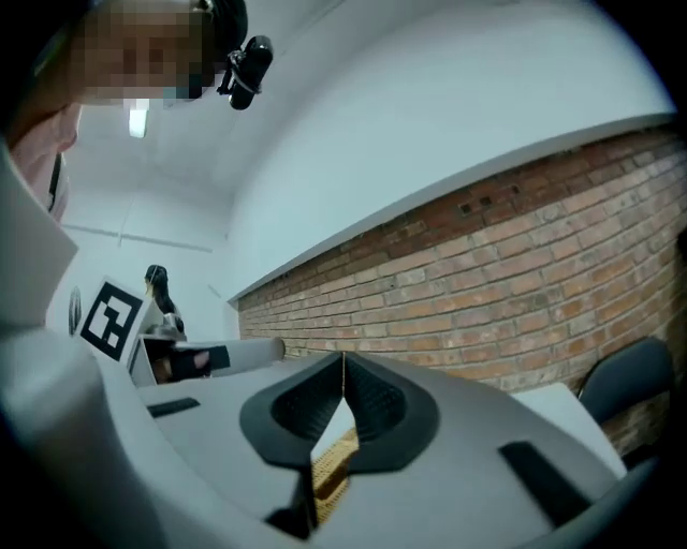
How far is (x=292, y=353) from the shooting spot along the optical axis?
3.120ft

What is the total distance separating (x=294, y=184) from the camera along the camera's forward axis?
90.7 cm

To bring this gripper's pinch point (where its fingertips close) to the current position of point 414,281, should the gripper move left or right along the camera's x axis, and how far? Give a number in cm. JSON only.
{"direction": "right", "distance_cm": 26.1}

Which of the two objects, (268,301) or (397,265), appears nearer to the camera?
(397,265)

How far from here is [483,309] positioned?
1.277 ft

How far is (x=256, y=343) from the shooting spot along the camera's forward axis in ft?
0.392

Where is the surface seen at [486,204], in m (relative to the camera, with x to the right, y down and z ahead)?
(0.468, -0.217, 0.401)

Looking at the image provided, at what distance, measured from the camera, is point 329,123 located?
776 millimetres

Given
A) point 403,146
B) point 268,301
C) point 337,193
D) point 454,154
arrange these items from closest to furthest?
point 454,154, point 403,146, point 337,193, point 268,301

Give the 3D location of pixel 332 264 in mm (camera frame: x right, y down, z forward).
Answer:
(-54, -33, 813)

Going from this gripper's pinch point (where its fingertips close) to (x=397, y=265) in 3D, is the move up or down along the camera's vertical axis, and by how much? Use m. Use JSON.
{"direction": "up", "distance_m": 0.073}

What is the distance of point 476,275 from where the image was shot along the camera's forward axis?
41.6 cm

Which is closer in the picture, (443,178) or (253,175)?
(443,178)

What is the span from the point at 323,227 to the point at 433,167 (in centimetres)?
46.7

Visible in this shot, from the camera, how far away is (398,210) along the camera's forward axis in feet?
1.728

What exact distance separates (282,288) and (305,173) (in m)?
0.771

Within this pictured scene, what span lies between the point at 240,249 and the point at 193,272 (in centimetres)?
83.5

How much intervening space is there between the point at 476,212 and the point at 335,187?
55.6 cm

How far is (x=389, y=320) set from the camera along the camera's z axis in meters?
0.585

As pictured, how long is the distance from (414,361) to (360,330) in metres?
0.251

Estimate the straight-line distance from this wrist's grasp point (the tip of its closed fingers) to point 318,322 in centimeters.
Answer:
76.9

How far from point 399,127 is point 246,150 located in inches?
78.13

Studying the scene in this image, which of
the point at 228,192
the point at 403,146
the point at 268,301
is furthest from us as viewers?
the point at 228,192

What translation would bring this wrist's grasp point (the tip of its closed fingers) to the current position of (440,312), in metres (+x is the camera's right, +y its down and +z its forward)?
(0.326, 0.084, 0.366)

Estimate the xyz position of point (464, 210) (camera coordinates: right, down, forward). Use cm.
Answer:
(40.7, -20.2, 45.0)

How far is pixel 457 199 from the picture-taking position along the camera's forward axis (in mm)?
464

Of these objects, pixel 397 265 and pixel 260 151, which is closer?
pixel 397 265
